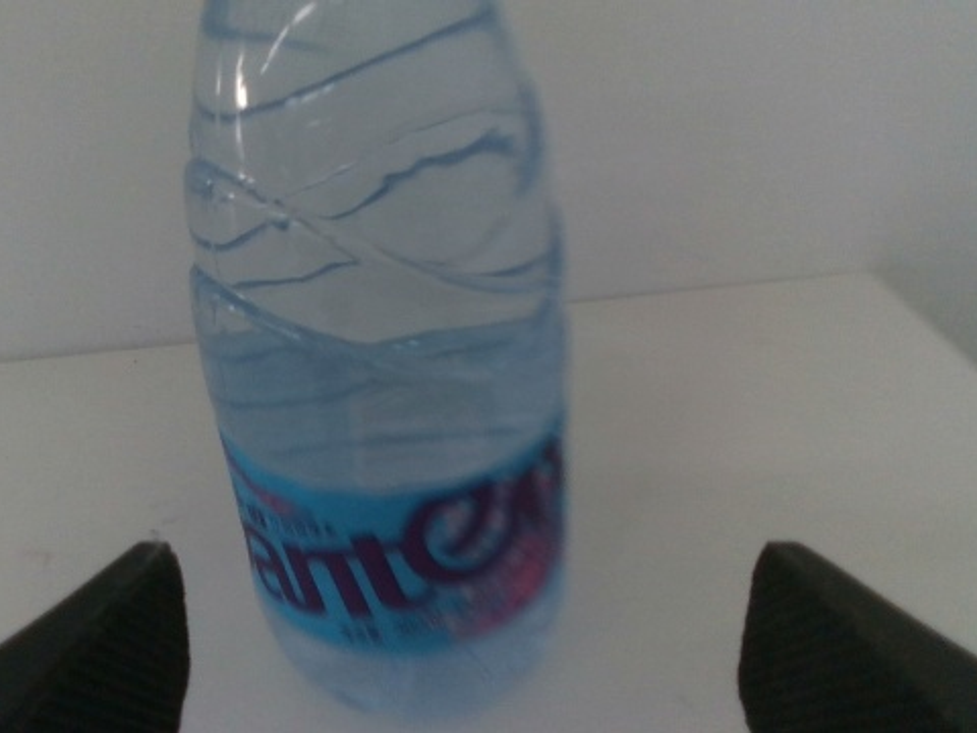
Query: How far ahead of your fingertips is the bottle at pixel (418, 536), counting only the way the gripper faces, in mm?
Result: Around 27 mm to go.
